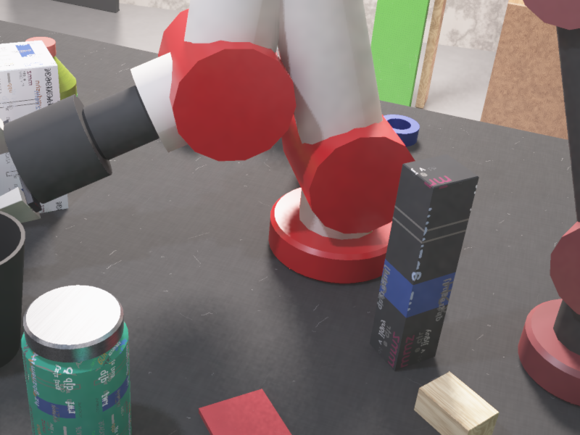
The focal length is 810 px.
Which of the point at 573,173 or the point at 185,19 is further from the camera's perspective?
the point at 185,19

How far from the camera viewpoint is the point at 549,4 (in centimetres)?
55.3

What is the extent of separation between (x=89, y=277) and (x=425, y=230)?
0.33 meters

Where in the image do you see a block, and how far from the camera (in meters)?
[454,407], 0.615 meters

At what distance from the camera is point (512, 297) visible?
77.9 cm

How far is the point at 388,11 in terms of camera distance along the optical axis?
2.88m

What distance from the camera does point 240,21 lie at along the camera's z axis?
63.8 centimetres

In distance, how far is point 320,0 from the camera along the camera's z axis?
63.6cm

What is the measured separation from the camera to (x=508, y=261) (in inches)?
32.67

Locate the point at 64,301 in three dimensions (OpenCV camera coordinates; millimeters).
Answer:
(-148, 55, 531)

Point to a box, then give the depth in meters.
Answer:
(422, 258), 0.617 meters

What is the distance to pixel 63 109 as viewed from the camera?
2.206ft

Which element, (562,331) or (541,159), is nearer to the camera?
(562,331)

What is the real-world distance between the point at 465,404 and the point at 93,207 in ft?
1.44

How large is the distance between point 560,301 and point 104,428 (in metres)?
0.41

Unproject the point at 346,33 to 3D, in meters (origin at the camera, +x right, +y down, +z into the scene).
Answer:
(0.046, -0.150, 0.660)

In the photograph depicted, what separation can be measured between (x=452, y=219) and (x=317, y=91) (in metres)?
0.17

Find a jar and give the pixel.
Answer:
(77, 363)

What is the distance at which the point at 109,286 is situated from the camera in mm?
741

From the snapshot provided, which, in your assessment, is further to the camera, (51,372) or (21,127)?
(21,127)
